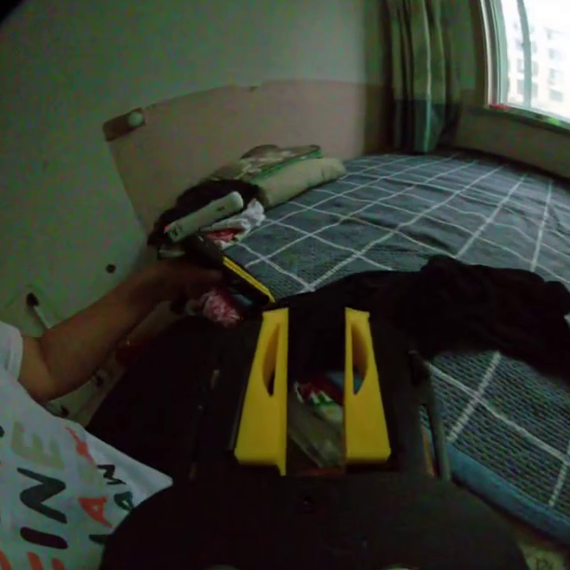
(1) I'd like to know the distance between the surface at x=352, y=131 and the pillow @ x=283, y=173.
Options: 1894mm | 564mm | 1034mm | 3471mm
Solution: 1034mm
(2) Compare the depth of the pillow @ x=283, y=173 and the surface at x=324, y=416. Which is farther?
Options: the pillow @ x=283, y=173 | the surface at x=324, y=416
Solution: the pillow @ x=283, y=173
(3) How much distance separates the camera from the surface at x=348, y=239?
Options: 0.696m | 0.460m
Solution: 0.696m
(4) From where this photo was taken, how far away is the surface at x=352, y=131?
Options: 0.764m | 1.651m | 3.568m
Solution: 1.651m
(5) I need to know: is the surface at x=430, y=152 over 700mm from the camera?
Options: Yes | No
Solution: Yes
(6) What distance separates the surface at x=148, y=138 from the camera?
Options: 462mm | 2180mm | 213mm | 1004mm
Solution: 1004mm
